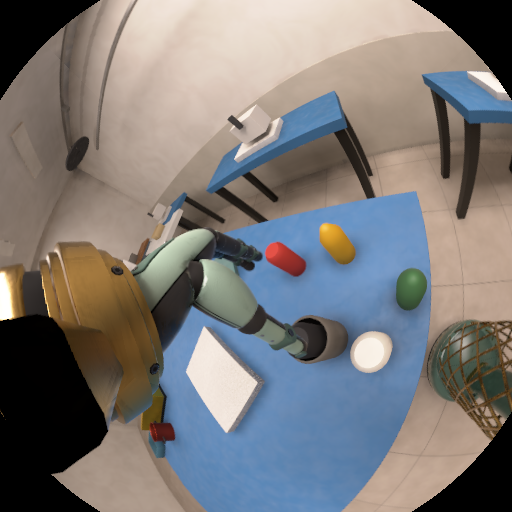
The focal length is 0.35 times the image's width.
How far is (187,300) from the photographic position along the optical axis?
2.58 inches

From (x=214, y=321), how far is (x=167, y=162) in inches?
95.51

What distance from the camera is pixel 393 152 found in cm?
106.8

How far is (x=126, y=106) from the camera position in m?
1.156

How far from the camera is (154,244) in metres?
2.246

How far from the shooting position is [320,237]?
33.0 centimetres

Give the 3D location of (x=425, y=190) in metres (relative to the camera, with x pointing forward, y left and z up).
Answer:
(0.809, -1.192, 0.461)

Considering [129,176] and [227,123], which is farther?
[129,176]

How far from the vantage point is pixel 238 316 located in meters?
0.083

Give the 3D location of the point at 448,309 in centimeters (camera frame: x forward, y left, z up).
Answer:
(53.5, -102.8, -28.6)

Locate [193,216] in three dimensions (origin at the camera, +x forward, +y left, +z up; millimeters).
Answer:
(3389, 1244, 786)

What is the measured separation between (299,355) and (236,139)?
1.858 metres

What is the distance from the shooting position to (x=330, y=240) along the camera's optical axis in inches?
12.36

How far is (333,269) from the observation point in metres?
0.395

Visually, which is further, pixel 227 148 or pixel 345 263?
pixel 227 148

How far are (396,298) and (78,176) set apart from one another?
5015mm

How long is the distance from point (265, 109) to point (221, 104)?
17.50 inches

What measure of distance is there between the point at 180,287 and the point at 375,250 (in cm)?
39.8

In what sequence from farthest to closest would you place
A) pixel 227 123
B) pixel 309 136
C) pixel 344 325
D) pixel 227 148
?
pixel 227 148 → pixel 227 123 → pixel 309 136 → pixel 344 325

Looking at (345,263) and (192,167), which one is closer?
(345,263)

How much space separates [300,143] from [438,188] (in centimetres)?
105.0

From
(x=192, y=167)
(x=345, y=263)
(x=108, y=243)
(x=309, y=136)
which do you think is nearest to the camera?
(x=345, y=263)

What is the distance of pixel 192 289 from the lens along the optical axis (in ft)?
0.231
